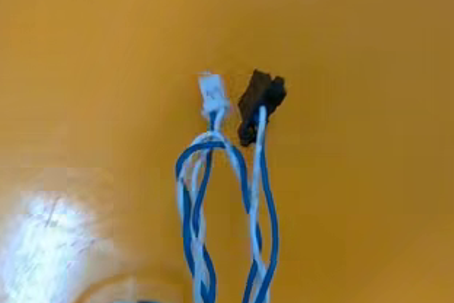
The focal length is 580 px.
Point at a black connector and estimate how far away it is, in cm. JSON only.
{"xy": [259, 89], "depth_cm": 11.9}
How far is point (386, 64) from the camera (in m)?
0.119
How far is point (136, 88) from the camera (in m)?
0.122
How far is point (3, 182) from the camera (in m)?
0.130
